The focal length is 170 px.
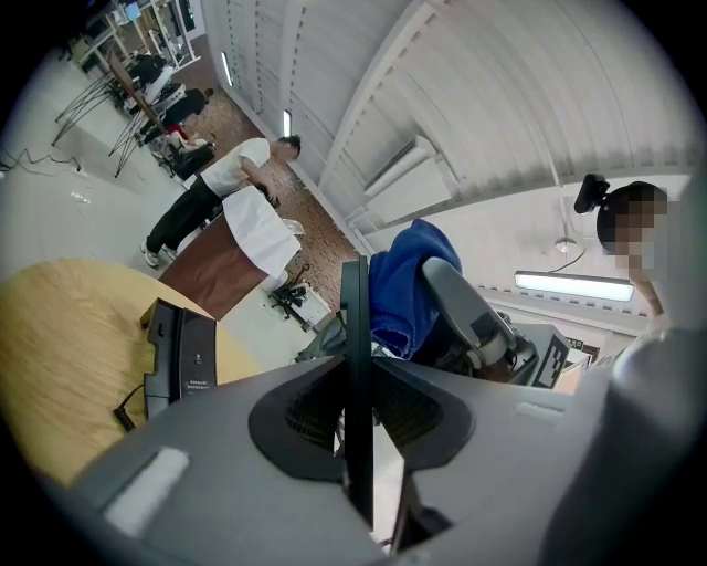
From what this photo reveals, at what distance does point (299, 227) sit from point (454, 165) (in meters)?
1.819

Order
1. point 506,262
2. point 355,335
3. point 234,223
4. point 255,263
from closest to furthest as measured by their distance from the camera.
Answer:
point 355,335, point 234,223, point 255,263, point 506,262

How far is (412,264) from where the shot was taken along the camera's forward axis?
0.417 ft

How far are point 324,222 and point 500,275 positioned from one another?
13.283ft

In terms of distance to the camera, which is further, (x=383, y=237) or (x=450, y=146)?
(x=383, y=237)

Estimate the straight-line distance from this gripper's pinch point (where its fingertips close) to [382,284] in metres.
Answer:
0.051

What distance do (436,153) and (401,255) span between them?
207.9 cm

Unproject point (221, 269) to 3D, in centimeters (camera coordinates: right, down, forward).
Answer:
(-65.7, -3.8, 68.6)

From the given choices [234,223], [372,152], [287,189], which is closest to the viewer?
[234,223]

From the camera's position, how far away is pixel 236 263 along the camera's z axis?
0.717 meters

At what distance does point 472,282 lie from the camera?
8.660 feet

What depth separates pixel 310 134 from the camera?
9.448 feet

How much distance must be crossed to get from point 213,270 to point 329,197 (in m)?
4.337

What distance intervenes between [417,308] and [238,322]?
2.953 meters

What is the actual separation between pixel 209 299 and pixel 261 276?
30.4cm

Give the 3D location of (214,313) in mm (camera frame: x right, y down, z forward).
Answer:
(-761, 197, 733)

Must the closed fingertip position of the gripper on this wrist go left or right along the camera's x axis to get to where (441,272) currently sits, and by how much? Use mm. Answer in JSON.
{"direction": "right", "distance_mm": 59}

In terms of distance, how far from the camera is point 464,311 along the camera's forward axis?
11.3cm

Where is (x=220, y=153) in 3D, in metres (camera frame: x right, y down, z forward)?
(-3.544, -3.248, 3.023)

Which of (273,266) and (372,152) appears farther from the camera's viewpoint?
(372,152)

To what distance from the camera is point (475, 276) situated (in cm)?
248.6

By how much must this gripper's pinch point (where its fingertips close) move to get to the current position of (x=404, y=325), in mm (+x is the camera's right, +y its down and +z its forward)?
(26, -20, 1)

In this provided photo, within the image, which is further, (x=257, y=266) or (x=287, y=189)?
(x=287, y=189)

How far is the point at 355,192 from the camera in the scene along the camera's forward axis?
135.18 inches

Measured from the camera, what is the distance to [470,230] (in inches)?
79.13

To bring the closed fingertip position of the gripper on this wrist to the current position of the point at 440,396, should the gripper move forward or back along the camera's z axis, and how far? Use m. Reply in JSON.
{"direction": "back", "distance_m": 0.057}

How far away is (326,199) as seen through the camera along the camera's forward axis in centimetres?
433.4
